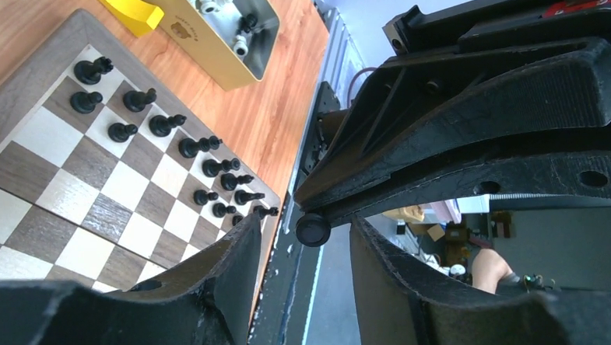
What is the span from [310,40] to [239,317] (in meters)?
0.599

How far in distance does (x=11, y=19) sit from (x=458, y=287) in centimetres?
31.9

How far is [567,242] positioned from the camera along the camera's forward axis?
3.727 m

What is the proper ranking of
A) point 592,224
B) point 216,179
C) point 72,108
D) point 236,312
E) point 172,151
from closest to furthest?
point 236,312 → point 72,108 → point 172,151 → point 216,179 → point 592,224

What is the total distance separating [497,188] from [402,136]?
0.043 metres

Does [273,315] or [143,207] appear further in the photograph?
[273,315]

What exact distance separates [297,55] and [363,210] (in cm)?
48.0

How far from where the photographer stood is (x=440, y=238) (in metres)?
4.833

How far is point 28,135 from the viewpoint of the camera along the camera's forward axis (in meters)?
0.216

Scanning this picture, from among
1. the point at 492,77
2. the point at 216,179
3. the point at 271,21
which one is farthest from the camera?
the point at 271,21

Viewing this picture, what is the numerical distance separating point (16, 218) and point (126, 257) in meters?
0.077

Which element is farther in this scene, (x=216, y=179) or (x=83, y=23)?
(x=216, y=179)

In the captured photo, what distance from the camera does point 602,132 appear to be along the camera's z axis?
0.102m

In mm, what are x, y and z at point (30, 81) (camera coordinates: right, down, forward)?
(-180, -59, 220)

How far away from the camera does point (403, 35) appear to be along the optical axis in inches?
6.18

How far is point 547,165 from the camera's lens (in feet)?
0.365

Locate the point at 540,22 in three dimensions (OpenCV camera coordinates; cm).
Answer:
(6.8, -4.4, 9.7)

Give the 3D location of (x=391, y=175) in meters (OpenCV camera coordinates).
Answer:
(0.036, 0.001, 0.142)

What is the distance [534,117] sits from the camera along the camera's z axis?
10.2cm

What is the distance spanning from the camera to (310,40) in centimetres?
62.3

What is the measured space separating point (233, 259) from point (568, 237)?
4.790m

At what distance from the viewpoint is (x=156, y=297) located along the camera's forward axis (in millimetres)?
60

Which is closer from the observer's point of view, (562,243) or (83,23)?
(83,23)
